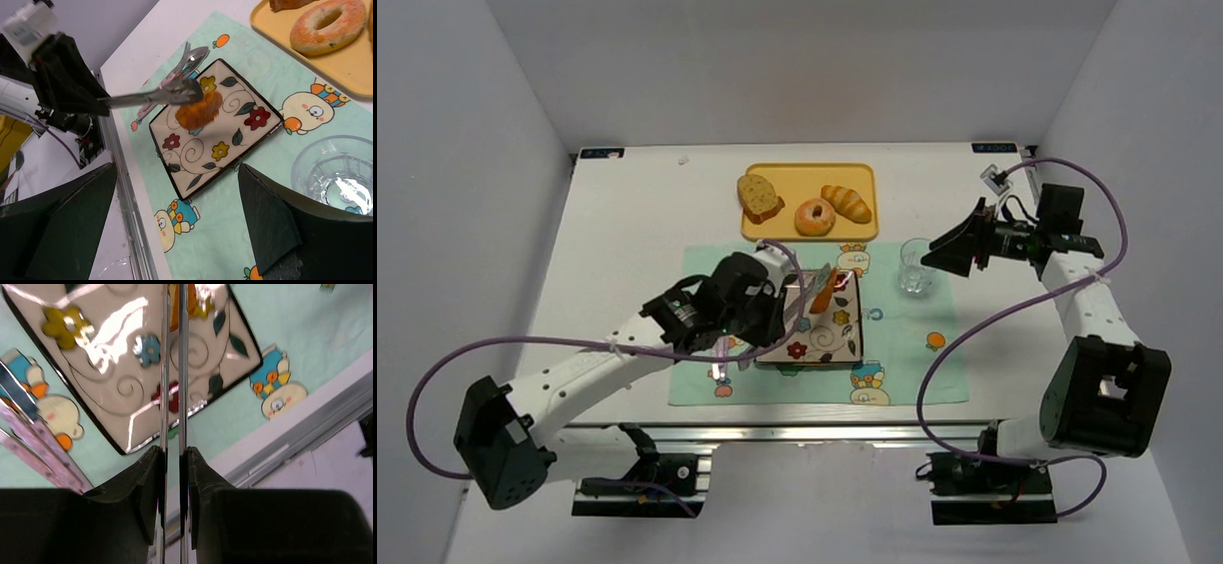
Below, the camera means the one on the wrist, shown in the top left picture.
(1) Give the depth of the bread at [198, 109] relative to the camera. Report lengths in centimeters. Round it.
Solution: Roughly 33 cm from the viewpoint.
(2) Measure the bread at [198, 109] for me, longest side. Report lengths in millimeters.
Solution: About 73 mm, I think.
